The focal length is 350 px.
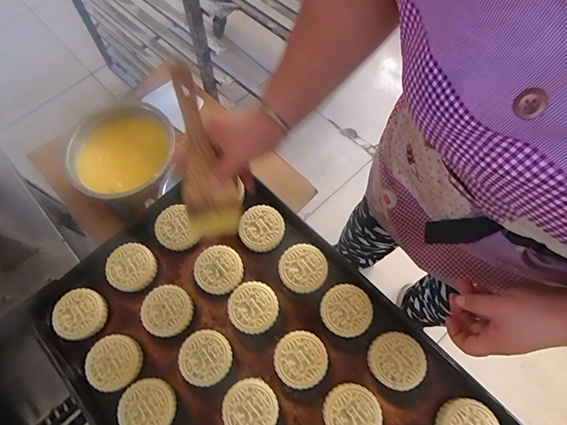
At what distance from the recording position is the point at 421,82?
259 millimetres

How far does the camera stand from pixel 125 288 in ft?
1.684

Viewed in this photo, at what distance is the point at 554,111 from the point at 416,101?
10.0 cm

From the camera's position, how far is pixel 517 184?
0.235 m

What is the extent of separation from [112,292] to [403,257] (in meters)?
0.938

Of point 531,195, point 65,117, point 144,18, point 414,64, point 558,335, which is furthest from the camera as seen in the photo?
point 65,117

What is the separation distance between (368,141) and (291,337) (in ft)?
3.734

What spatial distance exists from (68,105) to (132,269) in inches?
58.02

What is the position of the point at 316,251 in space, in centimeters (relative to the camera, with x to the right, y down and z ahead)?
(4.9, 5.9, 53.0)

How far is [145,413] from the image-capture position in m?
0.446

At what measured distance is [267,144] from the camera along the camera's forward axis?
1.485 feet

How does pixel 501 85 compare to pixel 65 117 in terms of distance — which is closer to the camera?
pixel 501 85

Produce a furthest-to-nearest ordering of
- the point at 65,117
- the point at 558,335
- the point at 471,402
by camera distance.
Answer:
the point at 65,117, the point at 471,402, the point at 558,335

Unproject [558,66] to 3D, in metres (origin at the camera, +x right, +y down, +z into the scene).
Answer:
(0.137, -0.073, 0.180)

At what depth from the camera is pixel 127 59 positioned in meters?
1.393

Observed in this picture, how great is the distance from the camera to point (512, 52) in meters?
0.195

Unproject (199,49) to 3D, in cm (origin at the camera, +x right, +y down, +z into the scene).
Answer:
(-18.9, -36.4, 76.8)

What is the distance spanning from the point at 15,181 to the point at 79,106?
1.159 m

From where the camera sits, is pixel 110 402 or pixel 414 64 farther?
pixel 110 402

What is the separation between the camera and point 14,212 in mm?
673

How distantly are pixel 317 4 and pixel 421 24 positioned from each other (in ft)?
0.622

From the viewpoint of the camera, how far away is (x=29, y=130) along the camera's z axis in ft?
5.083

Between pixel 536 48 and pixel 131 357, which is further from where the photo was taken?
pixel 131 357
